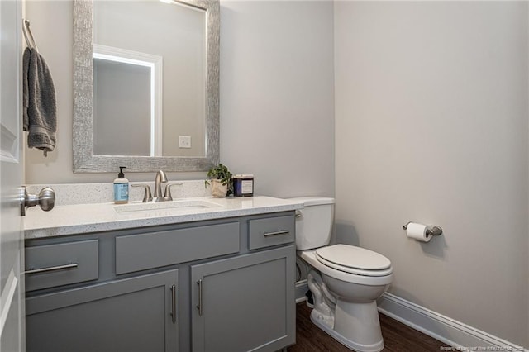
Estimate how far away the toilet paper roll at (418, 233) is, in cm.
168.2
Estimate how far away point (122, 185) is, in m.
1.396
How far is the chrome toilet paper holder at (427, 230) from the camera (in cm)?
166.1
